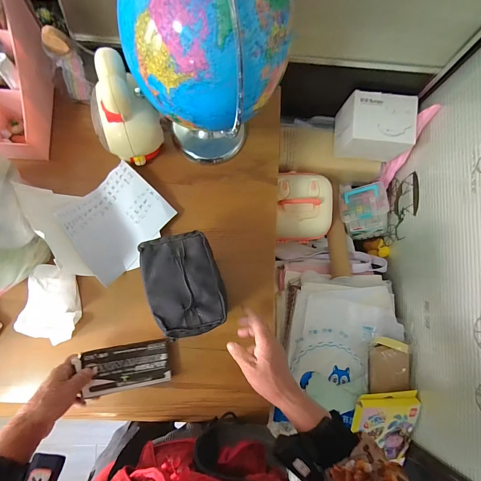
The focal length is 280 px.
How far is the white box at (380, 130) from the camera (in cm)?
68.2
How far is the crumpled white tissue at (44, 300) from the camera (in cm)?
51.3
